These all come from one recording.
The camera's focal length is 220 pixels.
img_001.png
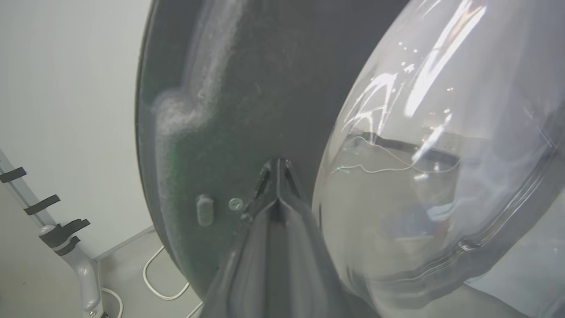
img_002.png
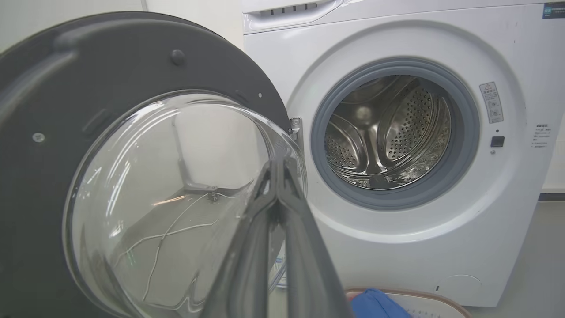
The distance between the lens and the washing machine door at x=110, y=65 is 19.5 cm.
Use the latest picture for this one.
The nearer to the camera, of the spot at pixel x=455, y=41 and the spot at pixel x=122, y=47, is the spot at pixel x=122, y=47.
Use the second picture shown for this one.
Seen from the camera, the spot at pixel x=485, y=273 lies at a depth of 50.2 cm.
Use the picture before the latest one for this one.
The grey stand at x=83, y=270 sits 56.7 cm from the camera.
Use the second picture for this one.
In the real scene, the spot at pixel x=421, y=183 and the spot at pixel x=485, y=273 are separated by 28.6 cm, point to point.
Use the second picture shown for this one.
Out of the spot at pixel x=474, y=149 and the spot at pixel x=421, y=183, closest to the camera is the spot at pixel x=474, y=149.
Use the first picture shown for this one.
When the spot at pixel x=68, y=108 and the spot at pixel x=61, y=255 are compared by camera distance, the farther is the spot at pixel x=61, y=255.
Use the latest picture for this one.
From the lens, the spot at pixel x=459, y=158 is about 44.9 cm away.
